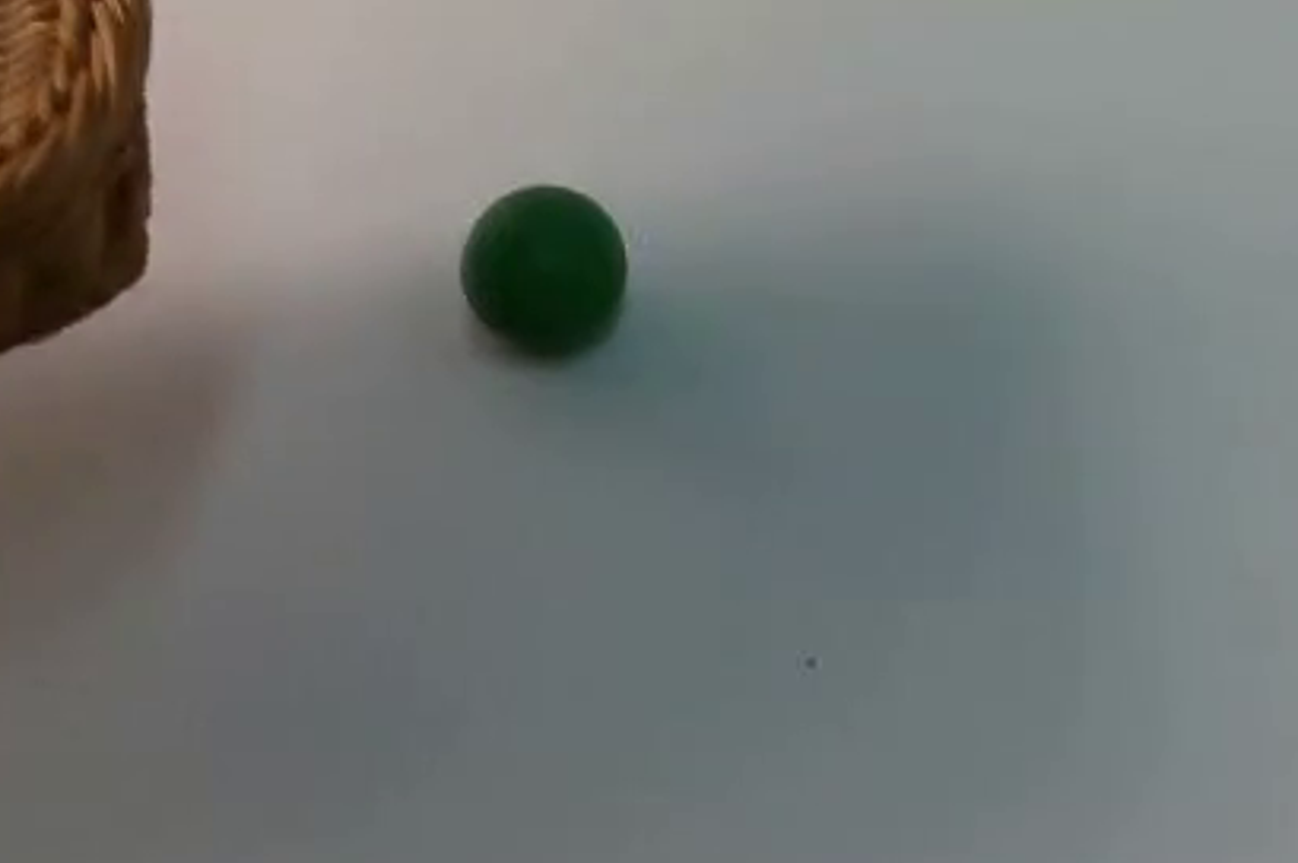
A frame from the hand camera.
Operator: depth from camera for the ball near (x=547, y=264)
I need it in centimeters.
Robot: approximately 50.8 centimeters
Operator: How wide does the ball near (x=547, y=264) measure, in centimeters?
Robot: approximately 4.3 centimeters
